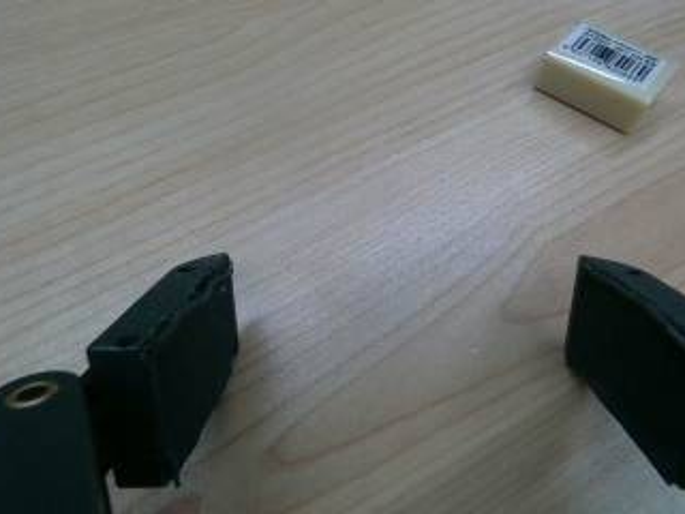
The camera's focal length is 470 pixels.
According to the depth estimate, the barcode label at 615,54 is 13.1 centimetres from the camera.
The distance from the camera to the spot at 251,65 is 15.2 centimetres.
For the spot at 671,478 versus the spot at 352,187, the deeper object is the spot at 352,187.
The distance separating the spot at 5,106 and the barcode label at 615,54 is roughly 18.3 centimetres.
